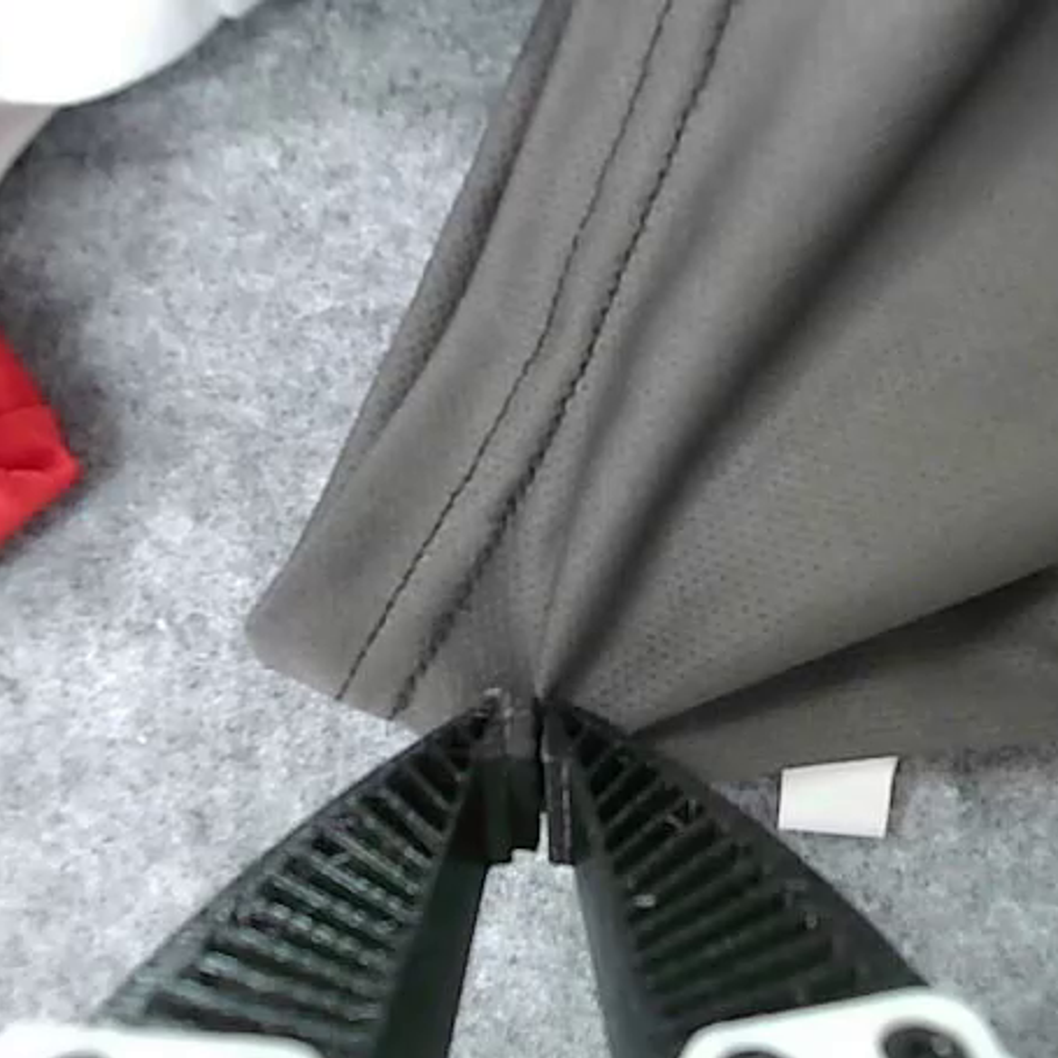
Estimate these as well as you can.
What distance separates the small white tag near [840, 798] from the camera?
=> Looking through the camera, the small white tag near [840, 798] is about 13.8 cm away.
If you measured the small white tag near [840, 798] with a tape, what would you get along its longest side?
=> Based on the photo, the length of the small white tag near [840, 798] is estimated at 1.5 cm.
